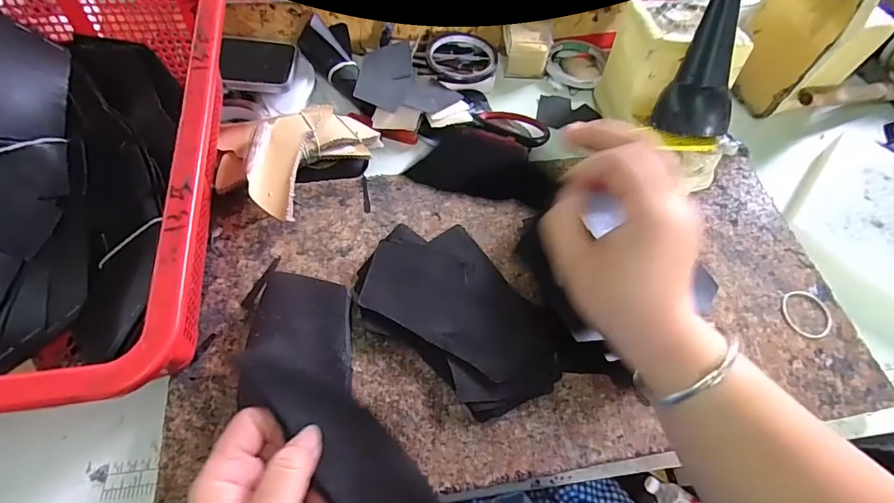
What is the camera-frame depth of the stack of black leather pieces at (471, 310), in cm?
38.0
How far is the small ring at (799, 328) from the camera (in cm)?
41.5
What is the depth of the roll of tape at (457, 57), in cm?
55.4
